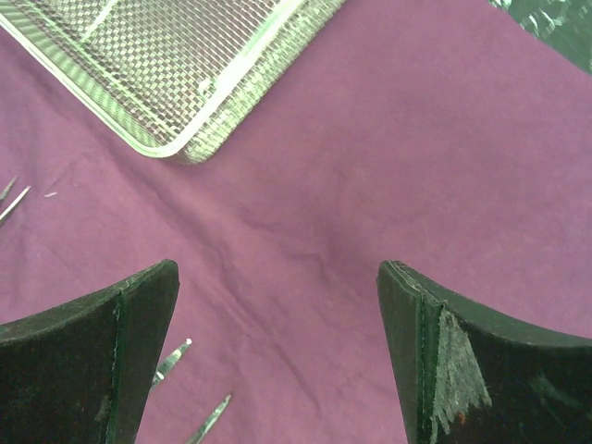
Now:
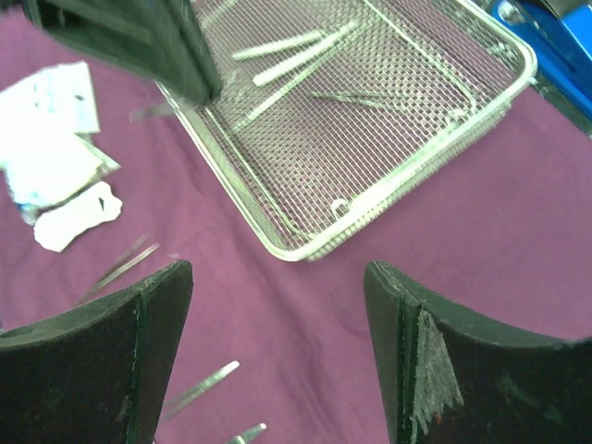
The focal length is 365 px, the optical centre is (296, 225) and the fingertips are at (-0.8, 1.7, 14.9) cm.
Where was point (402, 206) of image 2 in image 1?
[283, 85]
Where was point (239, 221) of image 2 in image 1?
[114, 140]
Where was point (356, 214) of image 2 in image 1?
[225, 91]
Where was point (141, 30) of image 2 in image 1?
out of view
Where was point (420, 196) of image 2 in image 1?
[299, 71]
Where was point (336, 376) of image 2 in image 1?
[249, 273]
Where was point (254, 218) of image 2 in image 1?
[123, 126]
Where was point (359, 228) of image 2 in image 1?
[238, 113]
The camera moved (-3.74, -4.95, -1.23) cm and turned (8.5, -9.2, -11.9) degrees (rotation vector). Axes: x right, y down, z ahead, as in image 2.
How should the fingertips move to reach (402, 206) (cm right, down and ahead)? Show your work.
In image 1: (283, 85)
Lens distortion: small
Corrected for the turn = (283, 85) rotated by (-8.5, 9.2, 11.9) degrees = (364, 149)
Disparity in y = 149 - 206 = -57 px
Pixels from centre = 149 - 225 = -76 px
Depth = (focal length * move down - pixels from centre * move ahead) / disparity = (365 * (-4.95) - (-76) * (-1.23)) / (-57) = (-1806.75 - 93.48) / (-57) = -1900.23 / (-57) = 33.3 cm
Right of the camera = (x - centre x) * depth / focal length = (402 - 296) * 33.3 / 365 = 9.7 cm
Down from the camera = (y - centre y) * depth / focal length = (206 - 225) * 33.3 / 365 = -1.7 cm
From the fingertips = (right, down, depth) - fingertips = (9.7, -1.7, 33.3) - (-0.8, 1.7, 14.9) = (10.5, -3.4, 18.4) cm
Would the fingertips close on that exact spot? no
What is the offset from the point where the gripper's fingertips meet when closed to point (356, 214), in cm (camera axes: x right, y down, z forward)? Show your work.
In image 1: (225, 91)
Lens distortion: small
Corrected for the turn = (225, 91) rotated by (-8.5, 9.2, 11.9) degrees = (308, 146)
Disparity in y = 146 - 214 = -68 px
Pixels from centre = 146 - 225 = -79 px
Depth = (focal length * move down - pixels from centre * move ahead) / disparity = (365 * (-4.95) - (-79) * (-1.23)) / (-68) = (-1806.75 - 97.17) / (-68) = -1903.92 / (-68) = 28.0 cm
Right of the camera = (x - centre x) * depth / focal length = (356 - 296) * 28.0 / 365 = 4.6 cm
Down from the camera = (y - centre y) * depth / focal length = (214 - 225) * 28.0 / 365 = -0.8 cm
From the fingertips = (right, down, depth) - fingertips = (4.6, -0.8, 28.0) - (-0.8, 1.7, 14.9) = (5.4, -2.5, 13.1) cm
Would the fingertips close on that exact spot? no
